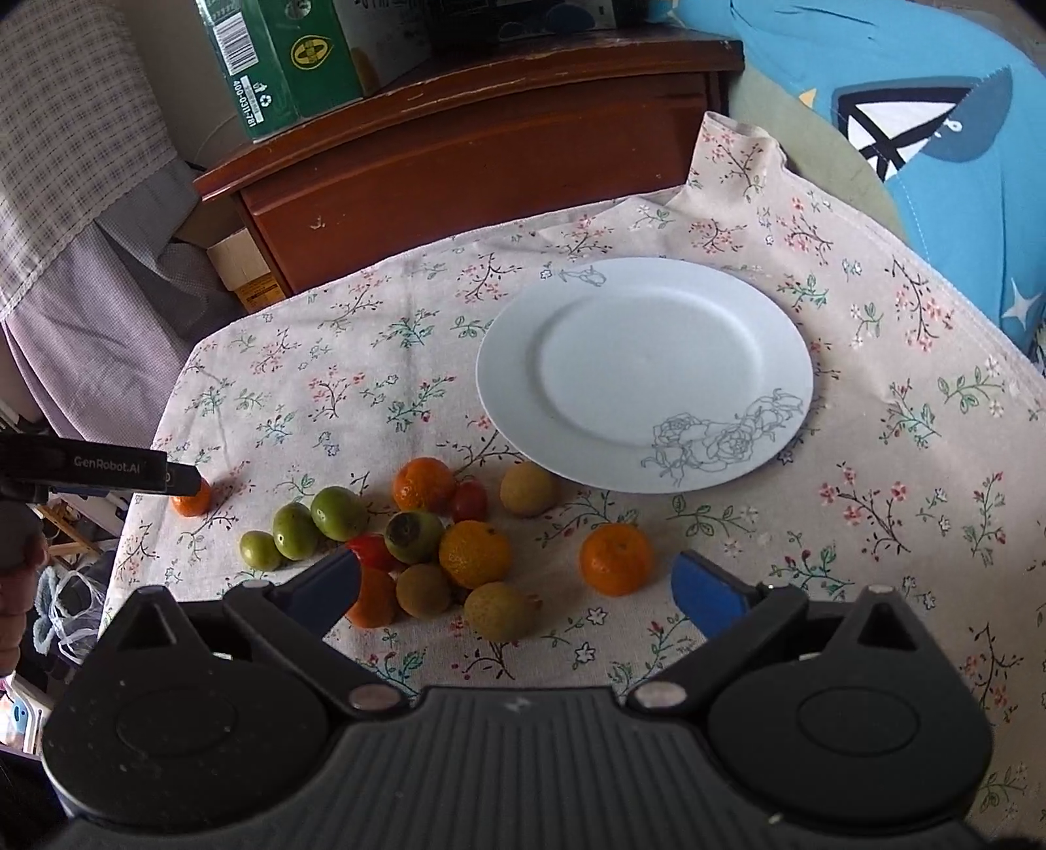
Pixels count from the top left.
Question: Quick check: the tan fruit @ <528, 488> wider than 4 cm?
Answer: No

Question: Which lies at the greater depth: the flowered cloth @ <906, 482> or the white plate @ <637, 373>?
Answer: The white plate

